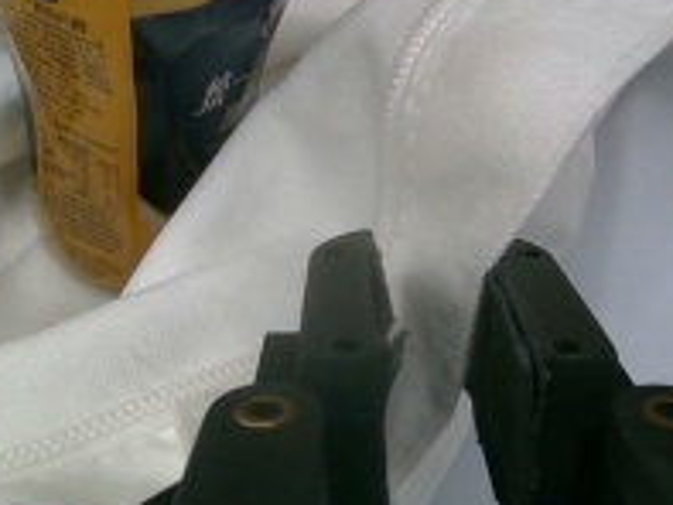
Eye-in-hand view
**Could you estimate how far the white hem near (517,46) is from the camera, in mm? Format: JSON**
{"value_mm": 99}

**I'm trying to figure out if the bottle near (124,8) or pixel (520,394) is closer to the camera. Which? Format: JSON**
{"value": "pixel (520,394)"}

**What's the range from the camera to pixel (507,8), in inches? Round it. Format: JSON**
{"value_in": 4}

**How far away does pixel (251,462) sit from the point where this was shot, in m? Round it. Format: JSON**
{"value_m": 0.06}

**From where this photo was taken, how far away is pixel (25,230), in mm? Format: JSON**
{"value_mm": 209}

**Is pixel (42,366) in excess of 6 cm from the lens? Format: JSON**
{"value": true}

